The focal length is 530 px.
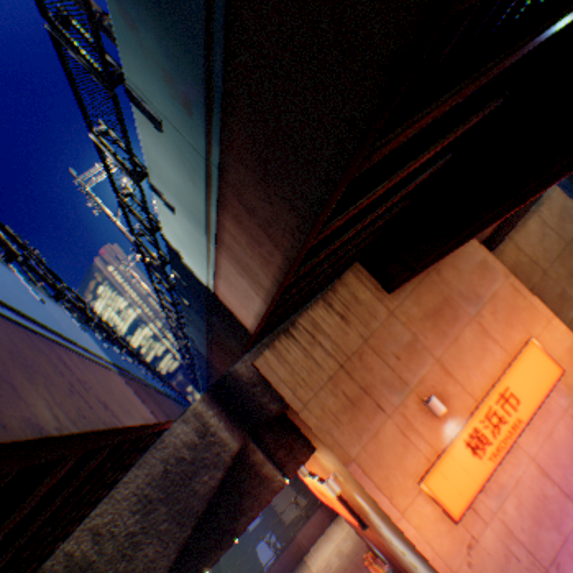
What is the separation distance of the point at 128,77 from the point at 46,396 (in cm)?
317

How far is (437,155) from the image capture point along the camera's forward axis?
7707 millimetres

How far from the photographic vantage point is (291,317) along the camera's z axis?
13.1 metres

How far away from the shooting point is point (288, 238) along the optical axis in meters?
4.92

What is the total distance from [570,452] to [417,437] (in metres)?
3.75

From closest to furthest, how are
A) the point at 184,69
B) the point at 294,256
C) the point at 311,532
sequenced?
the point at 184,69, the point at 294,256, the point at 311,532

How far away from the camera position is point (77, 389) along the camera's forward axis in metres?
4.76

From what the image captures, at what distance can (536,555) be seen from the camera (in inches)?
486

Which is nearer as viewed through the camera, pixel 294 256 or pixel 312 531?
pixel 294 256

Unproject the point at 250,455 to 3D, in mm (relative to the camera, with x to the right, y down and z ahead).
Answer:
(-831, 3945, 13728)

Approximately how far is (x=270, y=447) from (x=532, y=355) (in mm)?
6854

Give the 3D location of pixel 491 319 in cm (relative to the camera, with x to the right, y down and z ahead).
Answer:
(521, 75, 1340)

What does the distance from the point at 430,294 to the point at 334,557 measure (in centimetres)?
1815

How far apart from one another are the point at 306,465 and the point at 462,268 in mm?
10476

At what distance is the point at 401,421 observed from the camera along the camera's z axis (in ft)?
41.2

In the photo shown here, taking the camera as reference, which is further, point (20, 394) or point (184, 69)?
point (184, 69)

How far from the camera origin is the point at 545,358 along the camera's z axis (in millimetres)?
13262

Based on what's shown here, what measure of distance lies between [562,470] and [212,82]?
503 inches

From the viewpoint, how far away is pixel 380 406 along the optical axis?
1257cm

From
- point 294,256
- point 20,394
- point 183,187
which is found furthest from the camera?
point 183,187

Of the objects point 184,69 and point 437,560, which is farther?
point 437,560

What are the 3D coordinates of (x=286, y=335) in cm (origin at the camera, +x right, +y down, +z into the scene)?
(3, 104, 1262)

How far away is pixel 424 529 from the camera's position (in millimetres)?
12157
